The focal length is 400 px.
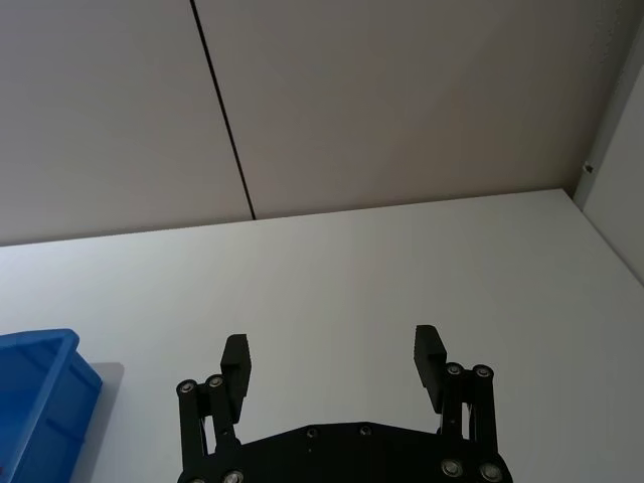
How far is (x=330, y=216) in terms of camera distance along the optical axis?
53.7 centimetres

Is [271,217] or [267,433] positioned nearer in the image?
[267,433]

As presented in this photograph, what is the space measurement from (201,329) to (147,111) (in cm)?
25.7

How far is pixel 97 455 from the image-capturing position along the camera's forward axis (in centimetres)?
33.6

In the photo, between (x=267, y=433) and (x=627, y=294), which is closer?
(x=267, y=433)

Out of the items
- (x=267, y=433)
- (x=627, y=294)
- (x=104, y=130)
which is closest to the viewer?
(x=267, y=433)

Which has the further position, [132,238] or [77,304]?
[132,238]

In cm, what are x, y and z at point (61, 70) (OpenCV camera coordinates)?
(-27.8, -18.4, 42.4)

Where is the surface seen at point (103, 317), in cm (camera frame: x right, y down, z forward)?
(-24.8, 8.7, 45.1)

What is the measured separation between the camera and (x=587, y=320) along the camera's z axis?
1.246 ft

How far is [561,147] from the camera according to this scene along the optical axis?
49.0cm

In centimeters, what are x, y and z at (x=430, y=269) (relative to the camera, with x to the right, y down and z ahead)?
(12.6, 3.1, 45.1)

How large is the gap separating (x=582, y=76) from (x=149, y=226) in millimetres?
574

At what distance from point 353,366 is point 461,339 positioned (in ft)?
0.35

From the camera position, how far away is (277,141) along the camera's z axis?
482 mm

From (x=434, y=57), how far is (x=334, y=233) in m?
0.23

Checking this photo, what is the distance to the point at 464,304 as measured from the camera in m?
0.41

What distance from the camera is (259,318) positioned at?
1.399 ft

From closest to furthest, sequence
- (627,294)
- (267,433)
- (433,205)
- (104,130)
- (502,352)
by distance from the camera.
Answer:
(267,433)
(502,352)
(627,294)
(104,130)
(433,205)

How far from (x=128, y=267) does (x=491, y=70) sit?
49.3 centimetres

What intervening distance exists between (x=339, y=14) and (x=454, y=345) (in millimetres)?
342

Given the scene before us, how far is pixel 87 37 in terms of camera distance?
40.2 centimetres

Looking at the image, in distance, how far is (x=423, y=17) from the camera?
0.39 m
